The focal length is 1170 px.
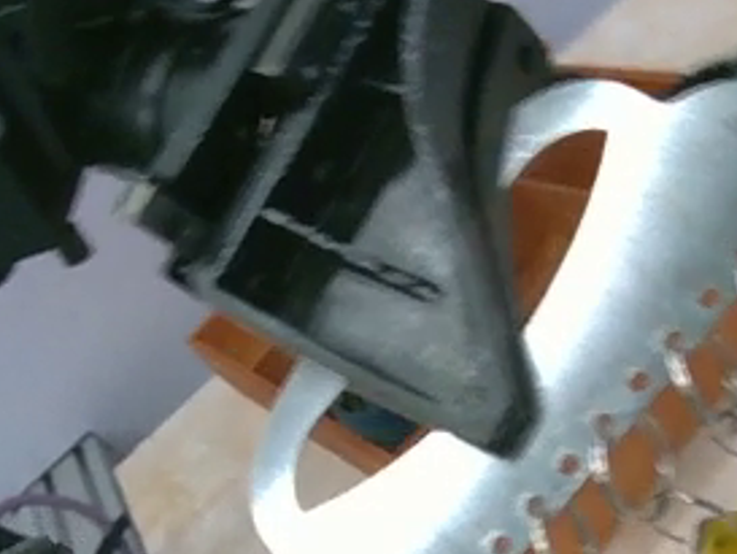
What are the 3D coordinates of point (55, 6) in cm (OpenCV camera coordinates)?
(-8.1, -6.9, 31.8)

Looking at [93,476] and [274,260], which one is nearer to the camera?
[274,260]

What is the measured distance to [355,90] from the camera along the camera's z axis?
0.265 meters

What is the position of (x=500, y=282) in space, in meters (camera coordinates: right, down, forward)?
(0.028, 0.002, 0.244)

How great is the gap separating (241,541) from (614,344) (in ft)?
1.541

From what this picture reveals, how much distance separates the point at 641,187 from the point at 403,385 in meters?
0.060

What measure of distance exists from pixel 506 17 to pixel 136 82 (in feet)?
0.329

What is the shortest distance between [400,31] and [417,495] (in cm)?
10.6

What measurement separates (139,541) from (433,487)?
1.736 ft

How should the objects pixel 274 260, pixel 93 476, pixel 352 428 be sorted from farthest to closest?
pixel 93 476 > pixel 352 428 > pixel 274 260

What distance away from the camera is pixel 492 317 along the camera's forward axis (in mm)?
227

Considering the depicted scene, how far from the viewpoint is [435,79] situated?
0.259 metres

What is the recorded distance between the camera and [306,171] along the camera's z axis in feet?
0.853

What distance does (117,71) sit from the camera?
1.070 ft

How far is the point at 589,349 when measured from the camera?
0.723ft

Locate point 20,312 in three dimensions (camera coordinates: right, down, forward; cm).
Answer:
(-23.3, 2.6, 80.4)

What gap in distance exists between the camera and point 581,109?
0.288 metres

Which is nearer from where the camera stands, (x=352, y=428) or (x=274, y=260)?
(x=274, y=260)

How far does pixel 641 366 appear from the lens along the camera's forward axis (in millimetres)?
217

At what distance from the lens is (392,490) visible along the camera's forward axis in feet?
0.760

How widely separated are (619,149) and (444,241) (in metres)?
0.040

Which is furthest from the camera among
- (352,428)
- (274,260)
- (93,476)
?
(93,476)
